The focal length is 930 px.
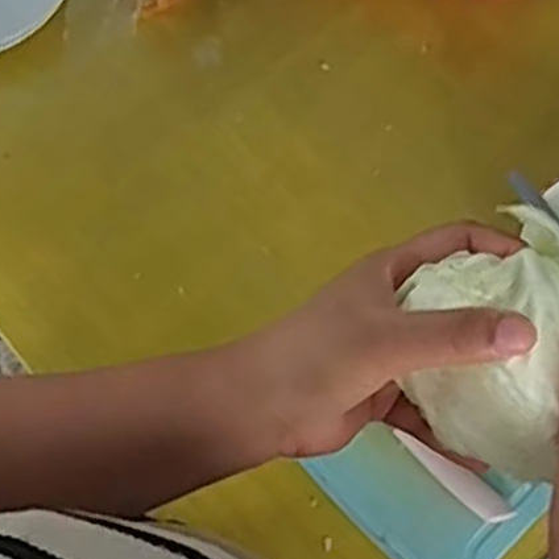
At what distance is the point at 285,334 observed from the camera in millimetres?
370

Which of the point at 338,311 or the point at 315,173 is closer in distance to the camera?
the point at 338,311

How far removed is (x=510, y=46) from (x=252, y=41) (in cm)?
22.1

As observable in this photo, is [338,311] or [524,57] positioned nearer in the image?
[338,311]

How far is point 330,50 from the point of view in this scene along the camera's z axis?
0.771m

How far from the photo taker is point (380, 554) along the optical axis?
2.157 ft

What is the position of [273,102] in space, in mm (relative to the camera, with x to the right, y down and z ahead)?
(-5, -145, 751)

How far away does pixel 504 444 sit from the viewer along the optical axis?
1.237 ft

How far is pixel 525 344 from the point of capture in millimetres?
331

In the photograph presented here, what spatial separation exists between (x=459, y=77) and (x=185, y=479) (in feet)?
1.613

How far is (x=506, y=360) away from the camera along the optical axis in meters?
0.339

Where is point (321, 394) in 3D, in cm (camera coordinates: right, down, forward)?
(1.6, 4.4, 35.6)

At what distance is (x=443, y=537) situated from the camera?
654mm

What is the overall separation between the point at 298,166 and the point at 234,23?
14.3cm

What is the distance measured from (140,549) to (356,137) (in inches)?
19.94

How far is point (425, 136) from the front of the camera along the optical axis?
29.39 inches

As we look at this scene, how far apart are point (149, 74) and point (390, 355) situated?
47.7cm

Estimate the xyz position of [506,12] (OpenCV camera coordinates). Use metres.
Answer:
(0.198, -0.233, 0.791)

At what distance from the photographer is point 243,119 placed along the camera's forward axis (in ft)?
2.443

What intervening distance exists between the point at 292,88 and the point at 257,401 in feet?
1.465
